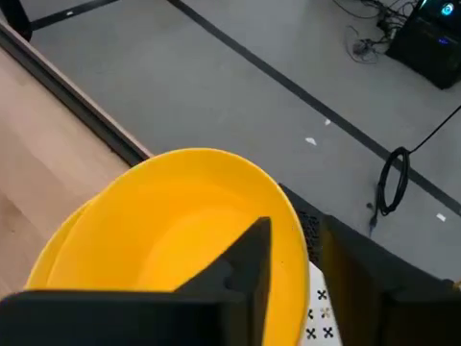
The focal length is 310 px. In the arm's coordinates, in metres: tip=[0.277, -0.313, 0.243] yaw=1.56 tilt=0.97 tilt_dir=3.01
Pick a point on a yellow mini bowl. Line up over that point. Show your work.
Yellow mini bowl: pixel (175, 231)
Where the gripper would land: (231, 329)
Error right in the image ≈ -0.047 m
Error up in the image ≈ 0.024 m
Image right, in the arm's axes = (cos(yaw), sin(yaw)) = (cos(1.56), sin(1.56)) = (0.011, 1.000)
Image up, in the arm's axes = (-sin(yaw), cos(yaw)) = (-1.000, 0.011)
Move = error right · image right + error up · image up = -0.047 · (0.011, 1.000) + 0.024 · (-1.000, 0.011) = (-0.025, -0.047) m
Goal = tip + move = (0.277, -0.313) + (-0.025, -0.047) = (0.252, -0.360) m
Length of the move = √((-0.025)² + (-0.047)²) = 0.053 m
Lined up to begin with (within 0.02 m)? 0.053 ≥ 0.02, so no
